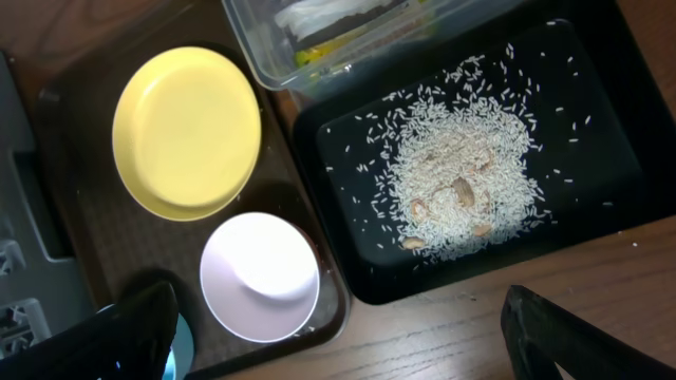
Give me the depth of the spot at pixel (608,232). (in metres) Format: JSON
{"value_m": 0.278}

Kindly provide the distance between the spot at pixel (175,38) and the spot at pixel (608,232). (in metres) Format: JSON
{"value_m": 0.468}

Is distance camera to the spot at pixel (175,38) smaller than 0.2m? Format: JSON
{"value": false}

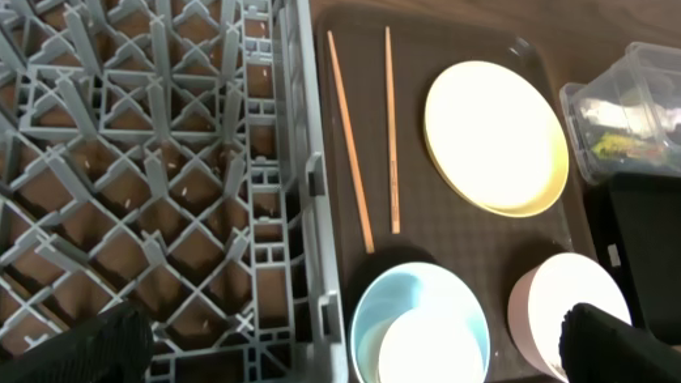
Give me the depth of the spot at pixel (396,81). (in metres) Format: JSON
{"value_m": 0.458}

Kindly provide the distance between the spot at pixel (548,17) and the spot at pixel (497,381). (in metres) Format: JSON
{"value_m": 0.485}

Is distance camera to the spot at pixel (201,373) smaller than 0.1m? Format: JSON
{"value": false}

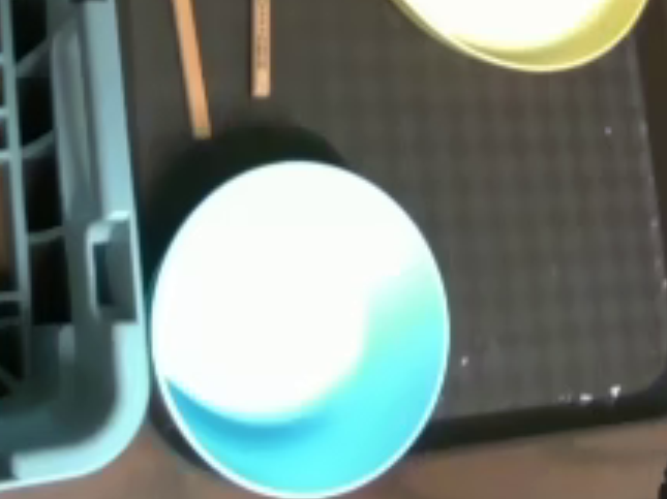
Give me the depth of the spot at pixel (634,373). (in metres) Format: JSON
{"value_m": 0.508}

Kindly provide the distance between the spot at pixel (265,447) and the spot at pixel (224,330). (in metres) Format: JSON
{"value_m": 0.047}

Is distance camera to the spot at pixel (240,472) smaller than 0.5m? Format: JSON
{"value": true}

